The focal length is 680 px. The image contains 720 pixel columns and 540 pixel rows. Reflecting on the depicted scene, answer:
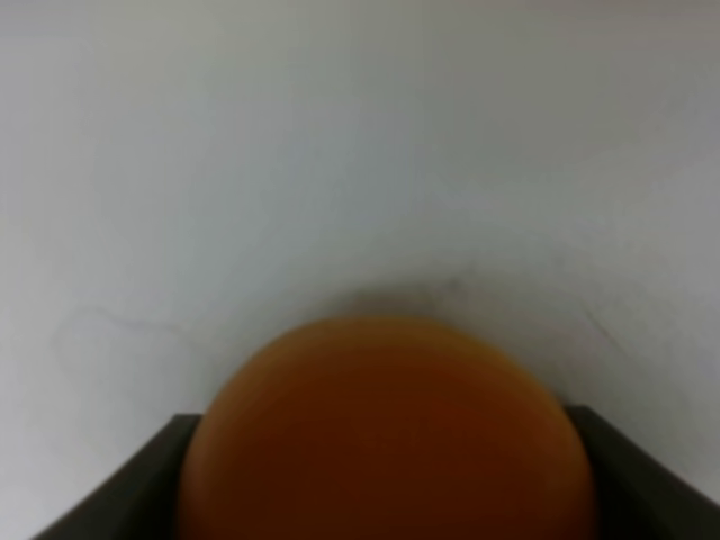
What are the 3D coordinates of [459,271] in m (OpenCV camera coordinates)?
(0.019, -0.001, 0.128)

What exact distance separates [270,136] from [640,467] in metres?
0.086

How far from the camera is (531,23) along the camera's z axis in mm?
125

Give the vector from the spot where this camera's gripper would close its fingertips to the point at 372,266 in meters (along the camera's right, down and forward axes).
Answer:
(-0.002, -0.032, 0.010)

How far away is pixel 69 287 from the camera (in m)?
0.134

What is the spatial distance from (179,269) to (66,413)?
0.120ft

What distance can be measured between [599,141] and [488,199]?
0.022m

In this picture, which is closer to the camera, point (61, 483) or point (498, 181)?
point (61, 483)

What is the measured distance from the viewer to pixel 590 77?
124mm

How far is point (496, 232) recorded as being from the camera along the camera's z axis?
0.127 meters

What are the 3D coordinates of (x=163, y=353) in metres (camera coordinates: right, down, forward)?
(-0.038, 0.015, 0.133)

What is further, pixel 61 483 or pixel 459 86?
pixel 459 86

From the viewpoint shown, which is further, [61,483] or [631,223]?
[631,223]

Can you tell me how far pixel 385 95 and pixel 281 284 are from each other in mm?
41

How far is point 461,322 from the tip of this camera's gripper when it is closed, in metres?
0.028

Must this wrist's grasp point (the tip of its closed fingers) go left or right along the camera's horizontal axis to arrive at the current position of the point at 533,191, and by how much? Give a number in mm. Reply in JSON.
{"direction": "right", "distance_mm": 28}

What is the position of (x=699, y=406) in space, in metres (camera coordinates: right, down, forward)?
(0.063, 0.024, 0.126)

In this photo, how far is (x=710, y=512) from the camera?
94 mm

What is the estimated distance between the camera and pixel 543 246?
0.127 meters

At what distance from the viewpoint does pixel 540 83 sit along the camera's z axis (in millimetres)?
125

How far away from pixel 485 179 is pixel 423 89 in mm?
20

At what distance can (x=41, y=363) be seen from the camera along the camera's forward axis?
0.444ft

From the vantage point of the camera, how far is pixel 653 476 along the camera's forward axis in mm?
106
